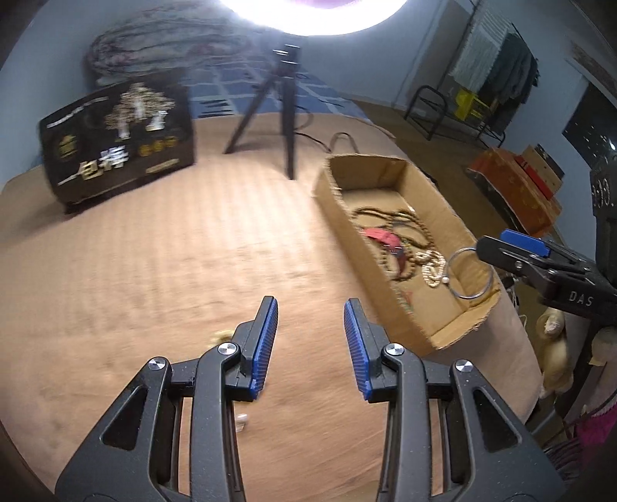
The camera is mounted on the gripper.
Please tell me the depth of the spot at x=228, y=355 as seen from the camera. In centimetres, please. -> 7.3 cm
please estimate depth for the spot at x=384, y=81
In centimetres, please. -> 160.2 cm
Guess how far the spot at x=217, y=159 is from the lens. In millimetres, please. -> 348 mm
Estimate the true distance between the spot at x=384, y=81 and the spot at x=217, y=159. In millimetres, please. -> 1929 mm
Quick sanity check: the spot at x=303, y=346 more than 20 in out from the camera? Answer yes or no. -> no
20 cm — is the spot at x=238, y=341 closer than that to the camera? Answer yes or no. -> yes
